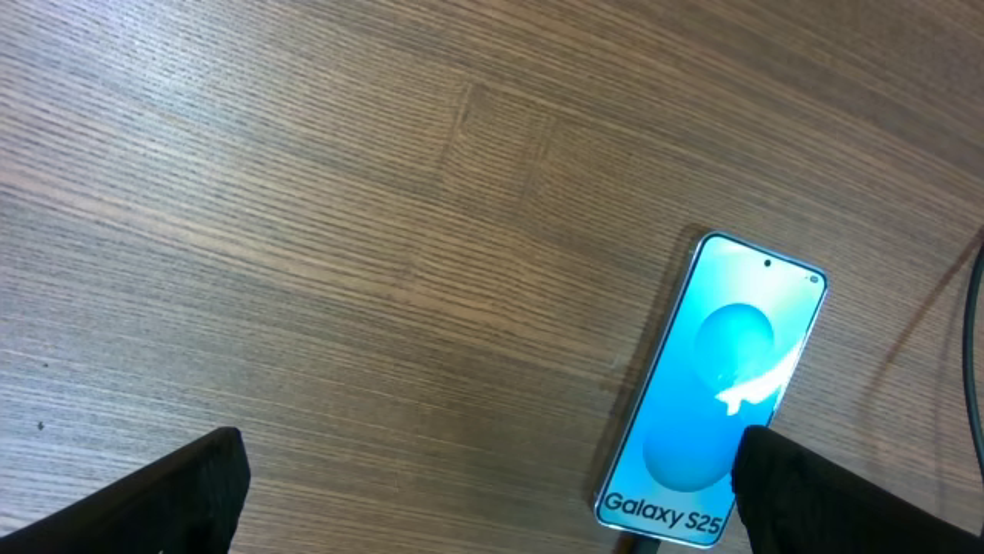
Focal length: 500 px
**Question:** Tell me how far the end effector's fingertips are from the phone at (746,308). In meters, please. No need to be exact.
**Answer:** 0.18 meters.

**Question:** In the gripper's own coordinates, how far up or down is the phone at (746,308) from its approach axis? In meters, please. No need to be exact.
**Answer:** Down: 0.04 meters.

